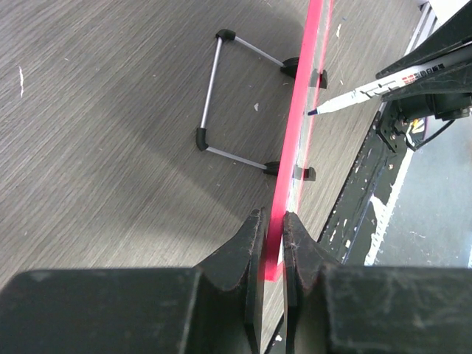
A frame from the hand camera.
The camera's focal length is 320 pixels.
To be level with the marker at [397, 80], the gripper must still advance 10.7 cm.
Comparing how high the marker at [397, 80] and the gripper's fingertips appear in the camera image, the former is higher.
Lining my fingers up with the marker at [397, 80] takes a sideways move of 8.4 cm right.
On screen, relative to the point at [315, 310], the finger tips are higher.
